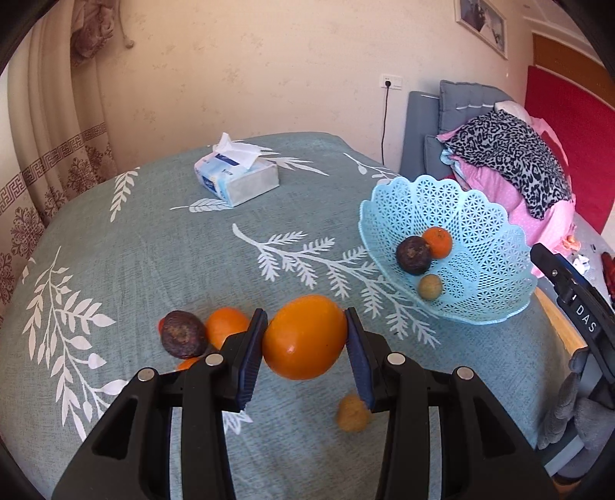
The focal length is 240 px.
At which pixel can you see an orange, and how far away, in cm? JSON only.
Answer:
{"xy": [225, 325], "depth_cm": 17.0}

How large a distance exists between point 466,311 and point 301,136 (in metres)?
0.492

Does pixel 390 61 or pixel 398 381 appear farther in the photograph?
pixel 390 61

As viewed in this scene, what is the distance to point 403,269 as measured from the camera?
23.9cm

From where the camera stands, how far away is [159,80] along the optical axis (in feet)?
2.215

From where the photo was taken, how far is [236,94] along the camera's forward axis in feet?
2.882

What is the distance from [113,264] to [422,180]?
1.429 ft

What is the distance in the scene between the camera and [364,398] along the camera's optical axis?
0.233ft

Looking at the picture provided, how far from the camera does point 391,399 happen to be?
0.207ft

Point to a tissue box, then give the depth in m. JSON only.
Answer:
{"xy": [236, 179], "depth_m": 0.310}

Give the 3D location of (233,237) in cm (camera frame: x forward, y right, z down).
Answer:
(28.4, -8.8, -2.0)

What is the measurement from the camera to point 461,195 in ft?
0.878

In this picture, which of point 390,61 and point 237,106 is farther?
point 390,61

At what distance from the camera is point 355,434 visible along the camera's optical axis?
0.133m

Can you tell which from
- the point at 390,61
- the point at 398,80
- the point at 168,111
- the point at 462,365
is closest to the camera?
the point at 462,365

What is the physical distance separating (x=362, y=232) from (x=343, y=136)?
4.011 feet

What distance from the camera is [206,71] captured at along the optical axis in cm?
74.9

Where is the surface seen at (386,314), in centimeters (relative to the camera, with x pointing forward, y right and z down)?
(21.0, 7.7, 5.7)

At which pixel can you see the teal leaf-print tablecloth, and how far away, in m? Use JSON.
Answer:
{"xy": [153, 238], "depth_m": 0.281}

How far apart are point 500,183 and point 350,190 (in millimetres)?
1100

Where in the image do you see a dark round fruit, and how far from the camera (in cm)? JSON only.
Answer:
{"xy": [413, 254], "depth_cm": 22.8}

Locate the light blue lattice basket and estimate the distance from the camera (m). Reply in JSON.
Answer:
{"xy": [488, 238], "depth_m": 0.241}

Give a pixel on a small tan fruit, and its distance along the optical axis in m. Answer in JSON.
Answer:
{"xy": [430, 286], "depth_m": 0.205}
